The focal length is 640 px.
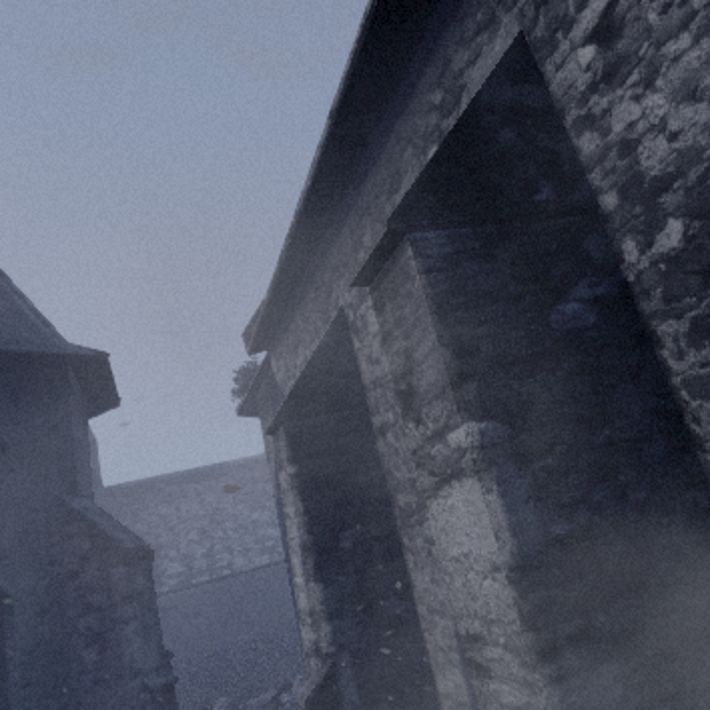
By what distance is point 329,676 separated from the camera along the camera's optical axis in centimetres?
643

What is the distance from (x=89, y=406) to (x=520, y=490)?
13352mm

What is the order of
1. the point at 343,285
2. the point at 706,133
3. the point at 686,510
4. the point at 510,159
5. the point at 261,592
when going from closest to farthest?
1. the point at 706,133
2. the point at 686,510
3. the point at 510,159
4. the point at 343,285
5. the point at 261,592

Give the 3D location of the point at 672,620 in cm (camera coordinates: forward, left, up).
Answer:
(273, -125, -102)

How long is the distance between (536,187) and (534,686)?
213 cm

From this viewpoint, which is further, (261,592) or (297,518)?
(261,592)

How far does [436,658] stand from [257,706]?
1050 centimetres

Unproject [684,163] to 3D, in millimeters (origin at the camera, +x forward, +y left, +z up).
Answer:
(2669, -1425, 836)

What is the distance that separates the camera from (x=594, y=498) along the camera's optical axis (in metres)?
2.78

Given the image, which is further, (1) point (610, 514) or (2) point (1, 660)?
(2) point (1, 660)

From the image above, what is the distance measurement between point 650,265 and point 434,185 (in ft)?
3.55

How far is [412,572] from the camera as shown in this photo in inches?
264

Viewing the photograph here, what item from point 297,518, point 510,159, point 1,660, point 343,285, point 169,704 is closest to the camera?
point 510,159

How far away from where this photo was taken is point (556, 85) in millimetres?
3308

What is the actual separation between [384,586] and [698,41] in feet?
18.6

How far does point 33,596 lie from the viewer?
992 cm

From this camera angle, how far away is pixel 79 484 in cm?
1131

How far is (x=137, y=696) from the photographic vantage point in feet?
32.1

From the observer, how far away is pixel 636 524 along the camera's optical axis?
280 centimetres

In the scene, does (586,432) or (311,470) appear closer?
(586,432)

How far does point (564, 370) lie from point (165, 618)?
34.3m

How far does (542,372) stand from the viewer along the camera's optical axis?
2.88 metres

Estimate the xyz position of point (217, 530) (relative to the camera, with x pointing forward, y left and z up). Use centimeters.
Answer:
(3707, 750, -922)
